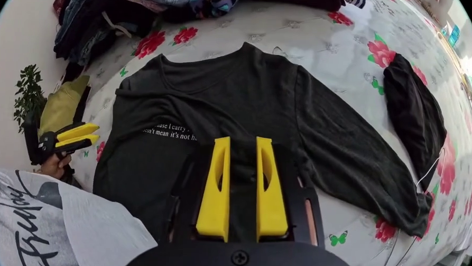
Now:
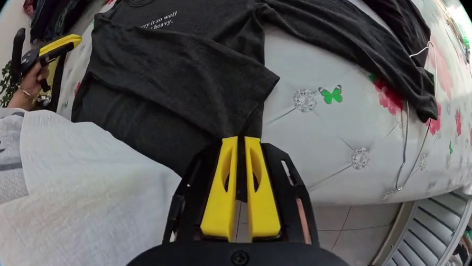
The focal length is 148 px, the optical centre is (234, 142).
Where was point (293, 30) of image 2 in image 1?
[324, 186]
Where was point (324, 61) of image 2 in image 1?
[341, 212]
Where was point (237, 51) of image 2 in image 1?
hidden
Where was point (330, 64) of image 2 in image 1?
[345, 215]
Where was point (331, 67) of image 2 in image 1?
[344, 217]
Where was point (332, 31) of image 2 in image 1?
[356, 186]
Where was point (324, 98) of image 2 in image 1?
[331, 242]
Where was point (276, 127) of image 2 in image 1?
hidden
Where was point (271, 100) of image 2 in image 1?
hidden
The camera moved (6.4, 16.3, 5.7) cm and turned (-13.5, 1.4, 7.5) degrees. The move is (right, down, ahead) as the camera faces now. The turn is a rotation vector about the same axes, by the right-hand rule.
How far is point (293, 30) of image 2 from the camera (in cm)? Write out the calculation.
Match in image 1: (324, 186)
Lens distortion: too large to triangulate
Depth ~ 17.0 cm
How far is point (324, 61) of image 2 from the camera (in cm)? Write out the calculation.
Match in image 1: (341, 212)
Lens distortion: too large to triangulate
Depth ~ 17.2 cm
